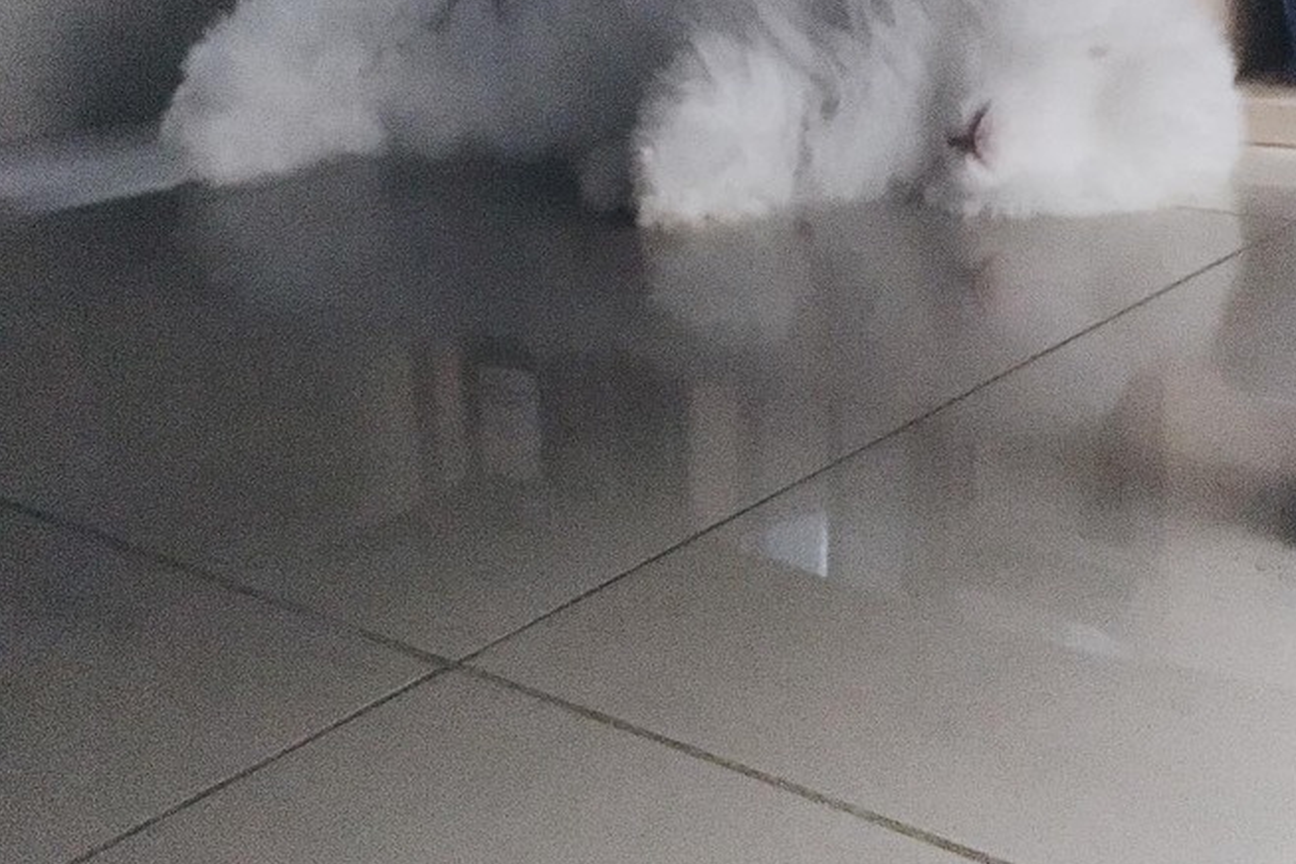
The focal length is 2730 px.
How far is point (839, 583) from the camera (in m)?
0.68
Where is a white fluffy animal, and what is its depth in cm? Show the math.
Location: (728, 58)
Opposite edges: (205, 42), (1227, 74)
Span in the image = sqrt((1227 - 205)^2 + (74 - 42)^2) = 1023 px
Real span: about 36.8 cm
Depth = focal length * real span / span in the image = 2730 * 36.8 / 1023 = 98.2 cm
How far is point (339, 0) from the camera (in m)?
1.02
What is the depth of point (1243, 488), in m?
0.71
